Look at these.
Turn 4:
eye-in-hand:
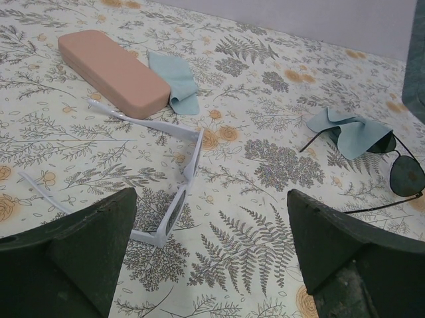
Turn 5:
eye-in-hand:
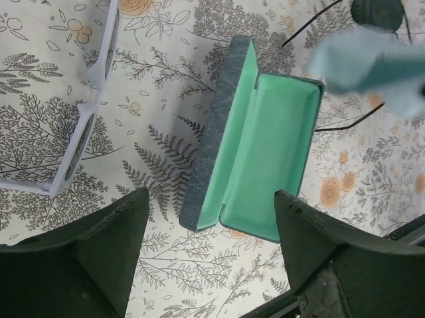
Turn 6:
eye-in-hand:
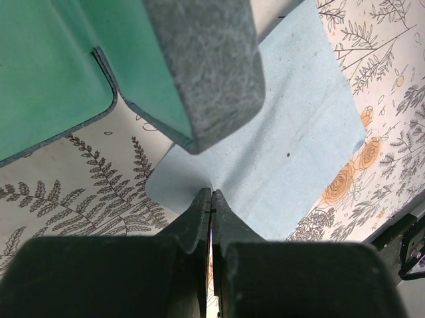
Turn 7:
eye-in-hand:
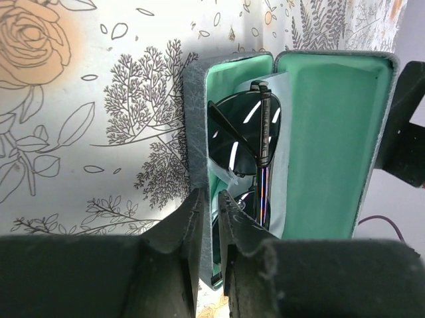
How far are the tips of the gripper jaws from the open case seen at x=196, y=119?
0.045 m.
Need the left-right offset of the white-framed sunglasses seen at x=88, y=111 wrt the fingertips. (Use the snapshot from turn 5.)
Left by 0.079 m.
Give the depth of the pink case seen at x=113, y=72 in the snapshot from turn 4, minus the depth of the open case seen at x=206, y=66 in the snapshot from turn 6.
0.304 m.
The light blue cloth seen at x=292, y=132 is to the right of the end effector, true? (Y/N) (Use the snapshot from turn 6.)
Y.
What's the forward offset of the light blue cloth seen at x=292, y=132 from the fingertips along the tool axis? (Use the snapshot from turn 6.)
0.043 m.
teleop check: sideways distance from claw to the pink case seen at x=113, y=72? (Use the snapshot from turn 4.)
Left by 0.132 m.
